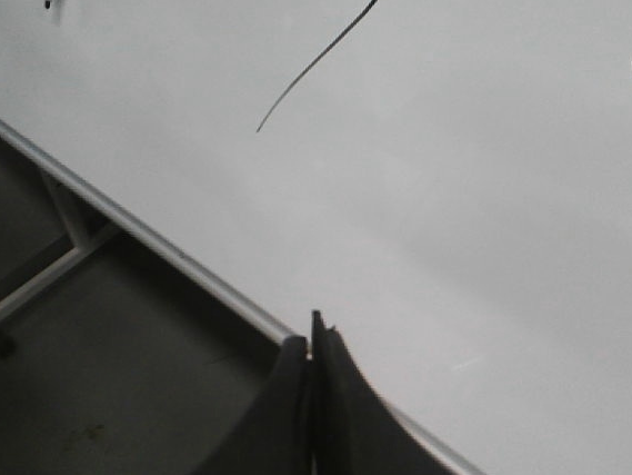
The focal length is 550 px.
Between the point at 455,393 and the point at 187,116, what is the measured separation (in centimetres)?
31.5

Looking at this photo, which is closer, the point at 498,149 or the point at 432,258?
the point at 498,149

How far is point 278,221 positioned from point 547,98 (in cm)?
21.9

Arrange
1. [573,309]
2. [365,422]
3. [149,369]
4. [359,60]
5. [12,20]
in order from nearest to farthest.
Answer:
[365,422]
[573,309]
[359,60]
[12,20]
[149,369]

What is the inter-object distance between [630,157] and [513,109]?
0.069 metres

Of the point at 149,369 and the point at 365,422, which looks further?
the point at 149,369

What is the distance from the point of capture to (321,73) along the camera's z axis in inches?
15.69

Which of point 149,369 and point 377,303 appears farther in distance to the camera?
point 149,369

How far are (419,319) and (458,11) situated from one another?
0.209m

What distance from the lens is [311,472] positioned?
84 mm

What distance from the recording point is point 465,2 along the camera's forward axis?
1.098ft

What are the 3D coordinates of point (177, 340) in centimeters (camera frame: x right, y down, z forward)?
(-30.6, 22.8, 120.9)

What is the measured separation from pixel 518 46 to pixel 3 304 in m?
1.159

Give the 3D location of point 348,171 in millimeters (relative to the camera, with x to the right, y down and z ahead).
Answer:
(24, -49, 405)

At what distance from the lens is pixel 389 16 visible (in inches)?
14.28

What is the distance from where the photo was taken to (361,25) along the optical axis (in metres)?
0.374

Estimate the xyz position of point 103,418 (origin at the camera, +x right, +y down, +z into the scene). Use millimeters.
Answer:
(-422, 360, 1096)

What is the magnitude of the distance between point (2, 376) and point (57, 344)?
0.385 feet

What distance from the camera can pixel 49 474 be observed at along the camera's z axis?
1022 millimetres

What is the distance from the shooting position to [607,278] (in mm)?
329

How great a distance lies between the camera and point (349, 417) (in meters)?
0.080

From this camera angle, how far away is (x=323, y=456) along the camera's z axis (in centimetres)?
8.8

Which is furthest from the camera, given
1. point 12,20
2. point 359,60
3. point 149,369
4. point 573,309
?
point 149,369
